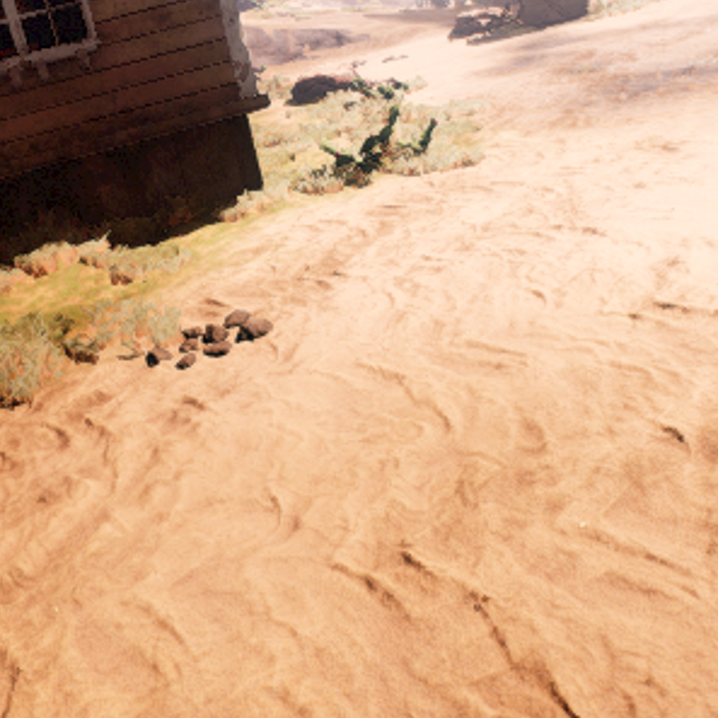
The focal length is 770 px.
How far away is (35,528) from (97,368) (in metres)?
1.53

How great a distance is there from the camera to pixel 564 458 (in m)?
2.98

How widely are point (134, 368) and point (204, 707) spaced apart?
8.09ft

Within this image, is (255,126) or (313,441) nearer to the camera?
(313,441)

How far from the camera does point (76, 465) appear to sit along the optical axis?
137 inches

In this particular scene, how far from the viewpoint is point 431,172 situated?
23.3 ft

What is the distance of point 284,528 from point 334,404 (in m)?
0.85

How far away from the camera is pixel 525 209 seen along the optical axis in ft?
18.4

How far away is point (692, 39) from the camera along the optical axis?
36.7 ft

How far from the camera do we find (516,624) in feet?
7.63

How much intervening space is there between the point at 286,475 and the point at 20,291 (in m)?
3.68

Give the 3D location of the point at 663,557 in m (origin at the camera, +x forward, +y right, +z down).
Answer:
(2.48, 0.81, 0.52)

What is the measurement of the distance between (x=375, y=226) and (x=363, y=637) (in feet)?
13.2

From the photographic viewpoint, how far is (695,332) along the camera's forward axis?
3.67m

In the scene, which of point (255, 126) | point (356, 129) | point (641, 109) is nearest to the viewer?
point (641, 109)

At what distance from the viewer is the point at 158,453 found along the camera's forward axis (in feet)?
11.4

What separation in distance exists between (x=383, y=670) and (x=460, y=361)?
1761 millimetres

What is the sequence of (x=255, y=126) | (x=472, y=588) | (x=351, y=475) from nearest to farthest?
(x=472, y=588) < (x=351, y=475) < (x=255, y=126)

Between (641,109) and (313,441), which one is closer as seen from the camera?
(313,441)

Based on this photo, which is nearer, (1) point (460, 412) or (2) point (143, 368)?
(1) point (460, 412)

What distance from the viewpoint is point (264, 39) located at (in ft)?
77.9

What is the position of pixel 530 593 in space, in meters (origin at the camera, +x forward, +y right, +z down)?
(2.44, 0.45, 0.63)

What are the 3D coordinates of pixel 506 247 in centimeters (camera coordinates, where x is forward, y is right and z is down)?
(497, 87, -71)
